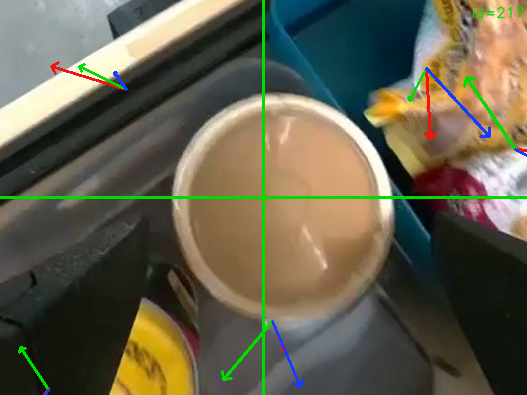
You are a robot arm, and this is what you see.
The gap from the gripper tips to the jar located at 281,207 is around 0.3 inches.
